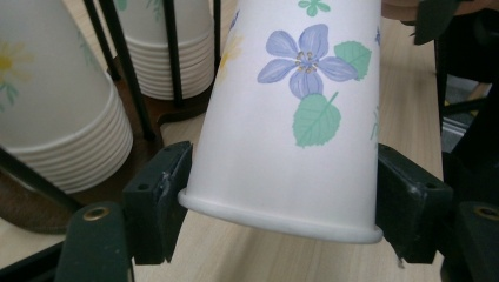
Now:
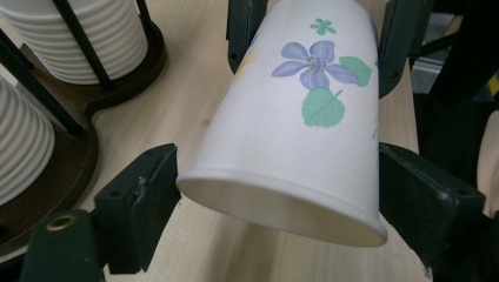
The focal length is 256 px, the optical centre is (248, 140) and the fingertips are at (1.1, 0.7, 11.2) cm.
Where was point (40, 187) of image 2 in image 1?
[118, 179]
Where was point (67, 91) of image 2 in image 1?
[146, 102]
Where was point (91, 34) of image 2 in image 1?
[182, 61]
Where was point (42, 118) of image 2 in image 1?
[129, 122]
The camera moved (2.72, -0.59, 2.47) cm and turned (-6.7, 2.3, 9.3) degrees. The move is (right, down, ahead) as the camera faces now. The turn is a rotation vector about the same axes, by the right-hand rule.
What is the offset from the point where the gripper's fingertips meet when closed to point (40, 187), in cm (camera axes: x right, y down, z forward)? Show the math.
In image 1: (118, 179)
Lens distortion: small
Corrected for the turn = (118, 179) rotated by (6.7, -2.3, -9.3) degrees = (113, 171)
Parallax in x = 113 - 40 = 73 px
Pixels from centre = 113 - 248 = -135 px
Depth = (focal length × move right - pixels from centre × move ahead) / parallax = (256 × 2.72 - (-135) × 2.47) / 73 = (696.32 - (-333.45)) / 73 = 1029.77 / 73 = 14.1 cm
Right of the camera = (x - centre x) × depth / focal length = (40 - 248) × 14.1 / 256 = -11.5 cm
Down from the camera = (y - centre y) × depth / focal length = (187 - 140) × 14.1 / 256 = 2.6 cm
Offset = (right, down, depth) - fingertips = (-11.5, 2.6, 14.1) - (1.1, 0.7, 11.2) = (-12.6, 1.9, 2.9) cm
Between the fingers? no
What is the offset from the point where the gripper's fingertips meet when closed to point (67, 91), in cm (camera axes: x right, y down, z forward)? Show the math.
In image 1: (146, 102)
Lens distortion: small
Corrected for the turn = (146, 102) rotated by (6.7, -2.3, -9.3) degrees = (124, 89)
Parallax in x = 124 - 67 = 57 px
Pixels from centre = 124 - 248 = -124 px
Depth = (focal length × move right - pixels from centre × move ahead) / parallax = (256 × 2.72 - (-124) × 2.47) / 57 = (696.32 - (-306.28)) / 57 = 1002.6 / 57 = 17.6 cm
Right of the camera = (x - centre x) × depth / focal length = (67 - 248) × 17.6 / 256 = -12.4 cm
Down from the camera = (y - centre y) × depth / focal length = (91 - 140) × 17.6 / 256 = -3.4 cm
Offset = (right, down, depth) - fingertips = (-12.4, -3.4, 17.6) - (1.1, 0.7, 11.2) = (-13.5, -4.1, 6.4) cm
Between the fingers? no
